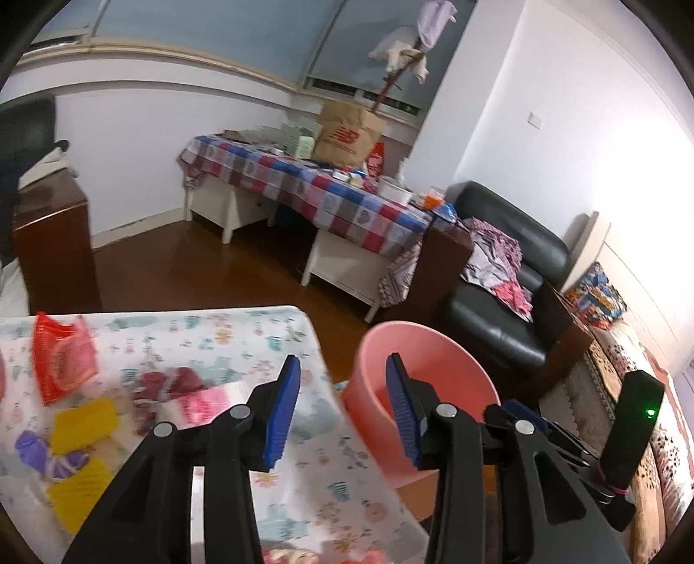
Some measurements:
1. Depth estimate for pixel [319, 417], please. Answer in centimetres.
I'd say 25.7 centimeters.
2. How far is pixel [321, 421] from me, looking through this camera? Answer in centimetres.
25.4 centimeters or so.
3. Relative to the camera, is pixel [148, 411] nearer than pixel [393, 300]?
yes
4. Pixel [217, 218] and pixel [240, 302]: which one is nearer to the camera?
The closer one is pixel [240, 302].
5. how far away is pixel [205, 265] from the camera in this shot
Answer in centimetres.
Roughly 114.0 centimeters.
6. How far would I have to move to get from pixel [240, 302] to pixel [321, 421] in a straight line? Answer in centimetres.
I get 88.6 centimeters.
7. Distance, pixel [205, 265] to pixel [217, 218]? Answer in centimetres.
About 32.4 centimeters apart.
